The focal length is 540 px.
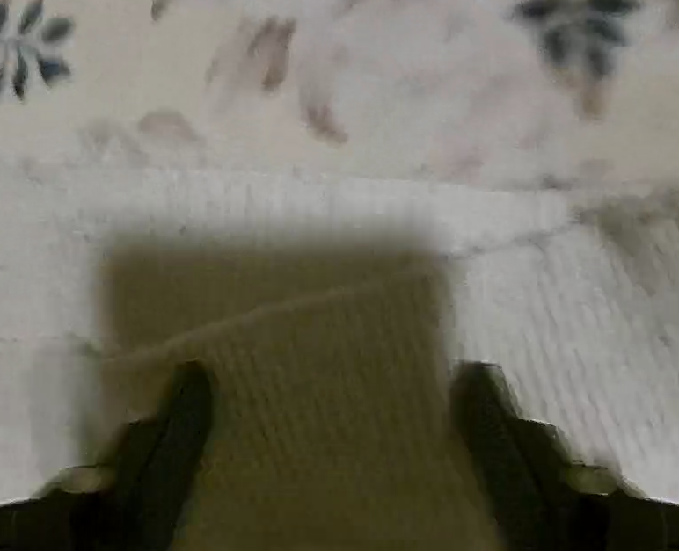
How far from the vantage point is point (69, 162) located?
0.182 metres

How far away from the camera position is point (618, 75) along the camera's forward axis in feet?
0.459

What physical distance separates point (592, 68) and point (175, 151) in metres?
0.137

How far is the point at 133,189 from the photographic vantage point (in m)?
0.172

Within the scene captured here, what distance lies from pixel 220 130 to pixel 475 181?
8.3cm

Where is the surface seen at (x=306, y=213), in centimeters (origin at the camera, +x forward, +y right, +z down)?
(15.6, -1.0, -1.8)

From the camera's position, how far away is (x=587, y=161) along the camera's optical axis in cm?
14.1

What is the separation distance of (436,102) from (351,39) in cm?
3.5

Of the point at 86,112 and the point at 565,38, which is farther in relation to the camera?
the point at 86,112

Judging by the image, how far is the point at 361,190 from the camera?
0.154m

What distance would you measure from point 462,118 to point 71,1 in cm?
17.5

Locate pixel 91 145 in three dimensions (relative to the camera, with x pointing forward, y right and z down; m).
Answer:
(0.180, -0.092, -0.047)

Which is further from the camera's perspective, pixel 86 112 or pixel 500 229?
pixel 86 112

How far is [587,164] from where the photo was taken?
0.463 feet

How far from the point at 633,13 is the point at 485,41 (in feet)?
0.170

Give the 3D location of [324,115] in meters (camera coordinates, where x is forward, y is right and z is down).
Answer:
(0.161, -0.005, -0.049)

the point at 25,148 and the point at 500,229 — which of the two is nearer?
the point at 500,229

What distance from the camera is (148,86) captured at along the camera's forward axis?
17.8 cm

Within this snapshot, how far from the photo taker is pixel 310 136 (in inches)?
6.33

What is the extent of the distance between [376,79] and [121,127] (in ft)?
0.303

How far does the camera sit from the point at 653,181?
136mm
